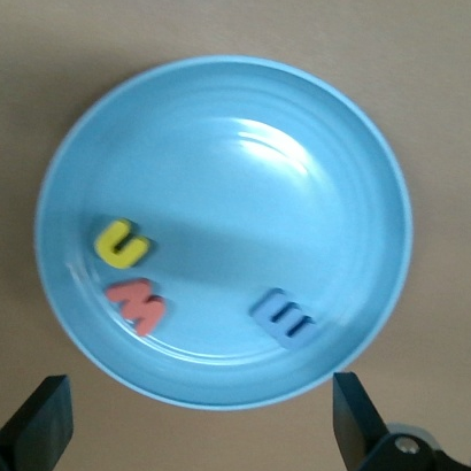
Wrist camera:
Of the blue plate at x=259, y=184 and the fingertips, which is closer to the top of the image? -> the blue plate at x=259, y=184
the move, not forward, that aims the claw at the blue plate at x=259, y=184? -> right by 2.6 cm and up by 6.8 cm
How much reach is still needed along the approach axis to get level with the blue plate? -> 8.9 cm
